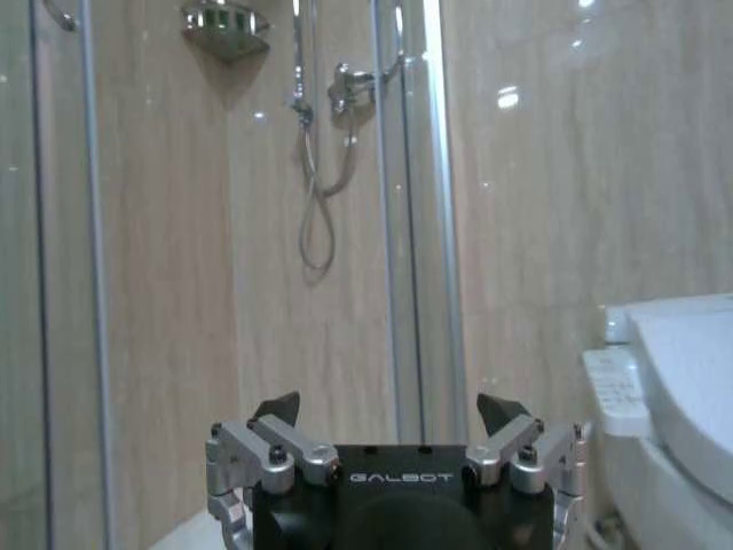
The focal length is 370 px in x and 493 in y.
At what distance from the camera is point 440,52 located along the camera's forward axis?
1140 millimetres

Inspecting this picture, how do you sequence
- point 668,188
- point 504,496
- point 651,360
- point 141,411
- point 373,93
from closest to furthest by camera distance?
1. point 504,496
2. point 651,360
3. point 668,188
4. point 141,411
5. point 373,93

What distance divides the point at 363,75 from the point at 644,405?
1.013 metres

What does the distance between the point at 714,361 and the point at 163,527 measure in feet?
4.410

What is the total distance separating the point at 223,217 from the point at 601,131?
125.9 cm

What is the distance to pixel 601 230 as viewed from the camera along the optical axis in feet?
3.274

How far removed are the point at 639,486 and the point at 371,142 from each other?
96.4cm

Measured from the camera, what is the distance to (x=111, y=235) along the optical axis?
101.6 centimetres

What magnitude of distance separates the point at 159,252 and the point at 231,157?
440 mm

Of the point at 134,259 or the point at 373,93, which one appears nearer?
the point at 134,259

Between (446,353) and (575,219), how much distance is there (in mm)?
459

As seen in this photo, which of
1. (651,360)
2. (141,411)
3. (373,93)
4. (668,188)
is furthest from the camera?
(373,93)

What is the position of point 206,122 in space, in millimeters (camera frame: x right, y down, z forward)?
(-612, -443, 1363)

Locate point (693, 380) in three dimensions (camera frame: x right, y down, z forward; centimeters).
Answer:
(48.5, 11.2, 56.4)

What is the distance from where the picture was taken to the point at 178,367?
1184mm

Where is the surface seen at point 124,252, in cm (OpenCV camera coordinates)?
(-70.4, -6.4, 104.4)

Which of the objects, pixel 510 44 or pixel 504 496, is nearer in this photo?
pixel 504 496

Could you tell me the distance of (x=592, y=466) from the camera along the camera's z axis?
0.975 meters

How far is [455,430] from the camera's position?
113.7cm

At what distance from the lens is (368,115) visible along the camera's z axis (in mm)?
1228

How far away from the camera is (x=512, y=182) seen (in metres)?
1.083

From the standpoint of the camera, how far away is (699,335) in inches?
25.24

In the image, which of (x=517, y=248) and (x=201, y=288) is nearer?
(x=517, y=248)
